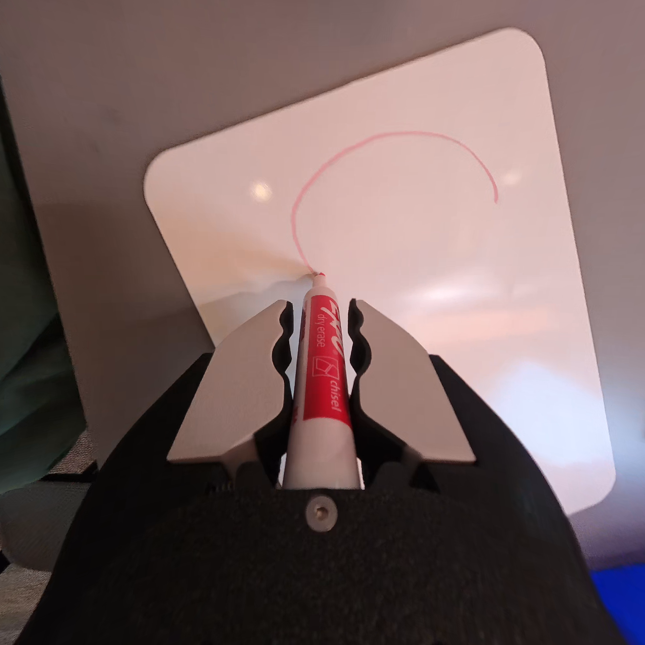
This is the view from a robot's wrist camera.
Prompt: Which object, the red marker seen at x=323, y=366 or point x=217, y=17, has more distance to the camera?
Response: point x=217, y=17

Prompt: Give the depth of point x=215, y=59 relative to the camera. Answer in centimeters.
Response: approx. 13.8 centimeters

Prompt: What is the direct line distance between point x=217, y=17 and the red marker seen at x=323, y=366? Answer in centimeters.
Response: approx. 18.0 centimeters

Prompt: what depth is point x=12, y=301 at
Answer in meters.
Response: approx. 0.149 meters

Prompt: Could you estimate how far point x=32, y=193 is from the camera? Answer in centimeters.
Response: approx. 13.9 centimeters

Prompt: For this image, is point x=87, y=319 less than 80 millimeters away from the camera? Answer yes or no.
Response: no

